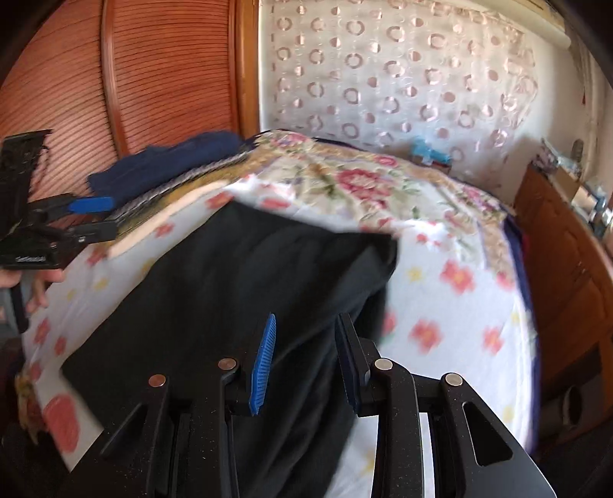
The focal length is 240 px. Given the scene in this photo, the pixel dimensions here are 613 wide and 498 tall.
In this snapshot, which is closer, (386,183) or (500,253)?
(500,253)

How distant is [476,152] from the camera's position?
1.335 m

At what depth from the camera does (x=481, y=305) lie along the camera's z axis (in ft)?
0.912

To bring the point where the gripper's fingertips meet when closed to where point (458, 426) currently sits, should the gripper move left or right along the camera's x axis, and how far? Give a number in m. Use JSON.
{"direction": "right", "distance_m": 0.042}

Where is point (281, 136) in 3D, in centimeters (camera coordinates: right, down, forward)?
(-15.1, -72.8, 126.1)

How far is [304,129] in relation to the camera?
1.885 metres

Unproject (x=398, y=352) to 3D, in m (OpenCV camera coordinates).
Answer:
(0.102, 0.102, 0.238)

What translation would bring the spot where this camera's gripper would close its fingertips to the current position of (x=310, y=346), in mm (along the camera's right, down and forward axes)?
(2, 44, 85)

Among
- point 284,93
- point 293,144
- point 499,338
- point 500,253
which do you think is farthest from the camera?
point 284,93

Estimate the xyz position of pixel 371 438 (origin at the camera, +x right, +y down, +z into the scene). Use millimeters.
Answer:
(62, 170, 176)

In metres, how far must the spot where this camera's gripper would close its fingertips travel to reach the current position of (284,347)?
0.089

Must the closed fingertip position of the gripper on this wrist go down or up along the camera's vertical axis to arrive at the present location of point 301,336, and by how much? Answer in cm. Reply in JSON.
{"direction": "down", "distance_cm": 3.3}

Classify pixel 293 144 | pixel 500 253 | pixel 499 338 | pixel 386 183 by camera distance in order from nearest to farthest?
1. pixel 499 338
2. pixel 500 253
3. pixel 386 183
4. pixel 293 144

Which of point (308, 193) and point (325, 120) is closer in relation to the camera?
point (308, 193)

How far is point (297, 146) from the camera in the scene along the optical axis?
3.991ft

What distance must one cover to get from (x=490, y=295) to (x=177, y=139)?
45.97 inches

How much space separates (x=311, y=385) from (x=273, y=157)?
1.120 m

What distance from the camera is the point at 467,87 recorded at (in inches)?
40.87

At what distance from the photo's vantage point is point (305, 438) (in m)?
0.167

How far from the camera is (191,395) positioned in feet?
0.203

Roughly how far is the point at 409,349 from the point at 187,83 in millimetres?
1170

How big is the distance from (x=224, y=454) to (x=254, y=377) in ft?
0.107

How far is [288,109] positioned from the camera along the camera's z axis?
1.802 metres

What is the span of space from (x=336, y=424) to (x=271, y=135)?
1432 mm

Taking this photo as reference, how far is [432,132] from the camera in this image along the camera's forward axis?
4.702 ft

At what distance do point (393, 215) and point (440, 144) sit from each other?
3.858 ft
